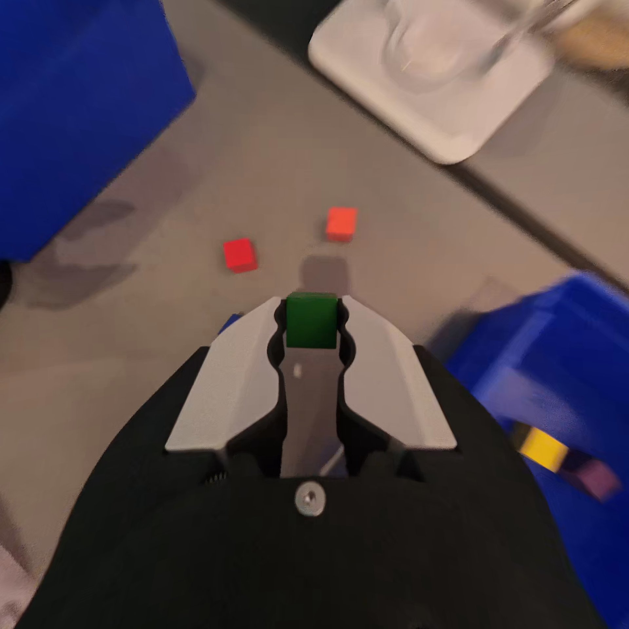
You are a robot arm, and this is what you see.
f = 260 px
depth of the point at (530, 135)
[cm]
28.3 centimeters.
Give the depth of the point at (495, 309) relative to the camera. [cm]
24.7 centimeters.
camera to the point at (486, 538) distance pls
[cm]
4.5 centimeters.
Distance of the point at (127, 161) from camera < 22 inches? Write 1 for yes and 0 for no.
1
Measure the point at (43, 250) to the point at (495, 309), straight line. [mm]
476 millimeters.
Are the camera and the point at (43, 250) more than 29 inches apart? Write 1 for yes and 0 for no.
0
